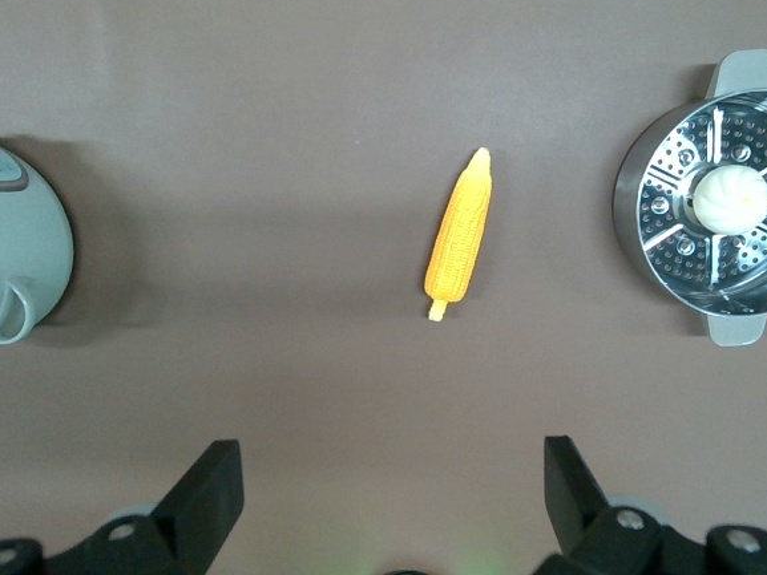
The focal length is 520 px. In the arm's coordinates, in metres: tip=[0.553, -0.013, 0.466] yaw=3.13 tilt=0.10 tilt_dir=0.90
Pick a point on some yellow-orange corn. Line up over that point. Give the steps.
Yellow-orange corn: pixel (460, 241)
Spot straight below the gripper: (438, 236)
Error right in the image ≈ 0.026 m
Error up in the image ≈ -0.003 m
Image right, in the arm's axes = (cos(yaw), sin(yaw)) = (cos(3.13), sin(3.13)) = (-1.000, 0.012)
Image up, in the arm's axes = (-sin(yaw), cos(yaw)) = (-0.012, -1.000)
Move = error right · image right + error up · image up = 0.026 · (-1.000, 0.012) + (-0.003) · (-0.012, -1.000) = (-0.026, 0.003) m
Goal = tip + move = (0.553, -0.013) + (-0.026, 0.003) = (0.527, -0.010) m
Length of the move = √((-0.026)² + 0.003²) = 0.026 m
Lined up already (within 0.02 m)? 0.026 ≥ 0.02, so no
